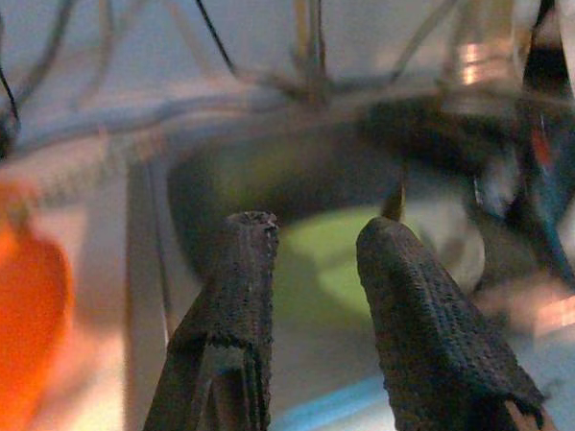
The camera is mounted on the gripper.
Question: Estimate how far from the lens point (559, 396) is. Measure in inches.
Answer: About 6.4 in.

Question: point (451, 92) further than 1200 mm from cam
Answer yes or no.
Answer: No

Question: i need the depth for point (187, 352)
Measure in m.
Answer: It's roughly 0.061 m from the lens.

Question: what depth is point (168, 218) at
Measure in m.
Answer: Its depth is about 0.307 m.

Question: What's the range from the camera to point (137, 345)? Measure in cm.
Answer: 19.4 cm or so.

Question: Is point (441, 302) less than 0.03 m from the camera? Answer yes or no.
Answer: No

